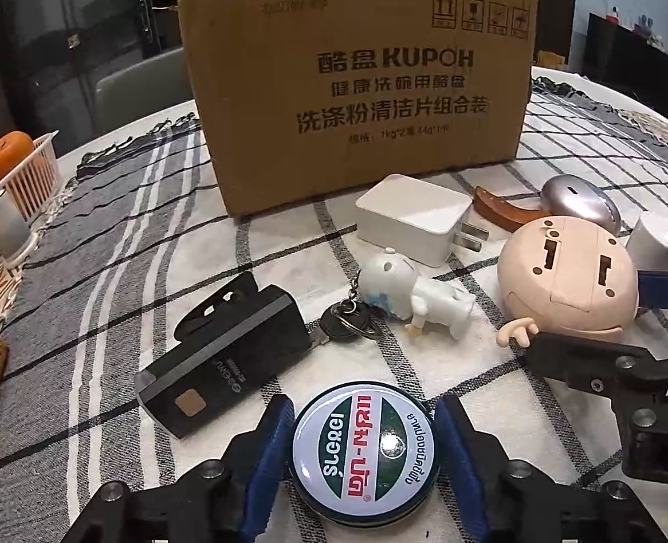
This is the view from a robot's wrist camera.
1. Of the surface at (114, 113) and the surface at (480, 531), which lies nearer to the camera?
The surface at (480, 531).
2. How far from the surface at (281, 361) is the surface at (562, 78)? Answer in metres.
0.924 metres.
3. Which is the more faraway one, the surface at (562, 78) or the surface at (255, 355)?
The surface at (562, 78).
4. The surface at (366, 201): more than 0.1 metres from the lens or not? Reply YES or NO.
YES.
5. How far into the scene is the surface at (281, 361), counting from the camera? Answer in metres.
0.137 metres.
